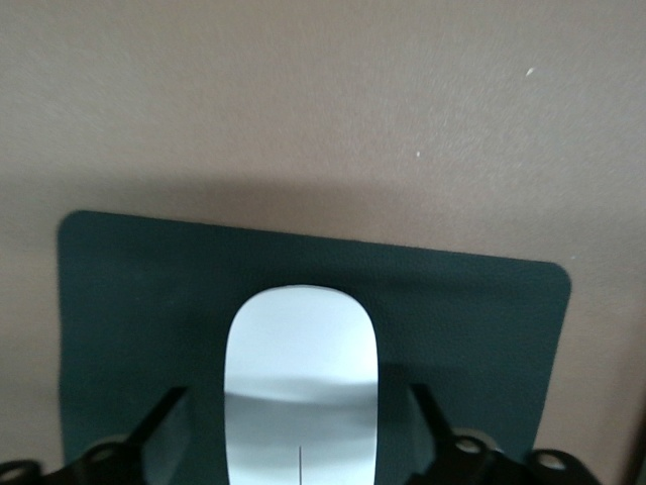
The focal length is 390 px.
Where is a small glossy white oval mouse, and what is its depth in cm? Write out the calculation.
Location: (301, 376)
Opposite edges: (224, 385), (377, 385)
Apparent size = 377 − 224 = 153 px
Physical size ≈ 5.9 cm
Depth = focal length × physical size / apparent size = 390 × 5.9 / 153 = 15.0 cm
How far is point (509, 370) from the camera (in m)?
0.165
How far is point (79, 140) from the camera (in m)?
0.148
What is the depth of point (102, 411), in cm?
17.2
